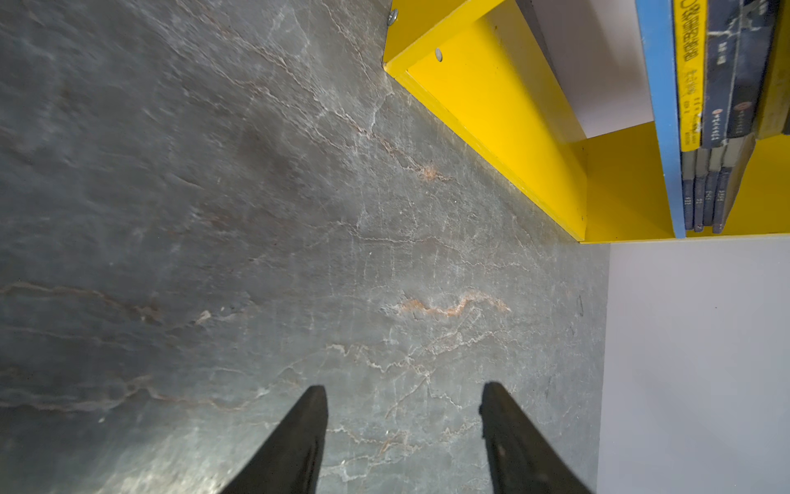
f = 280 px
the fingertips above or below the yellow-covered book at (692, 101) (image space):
Below.
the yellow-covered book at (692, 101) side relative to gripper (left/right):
Right.
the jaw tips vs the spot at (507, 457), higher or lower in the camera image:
Higher.
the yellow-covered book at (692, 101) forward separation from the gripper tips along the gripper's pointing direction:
14.5 cm.
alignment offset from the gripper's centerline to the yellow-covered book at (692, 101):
Right 20.1 cm, up 8.4 cm.
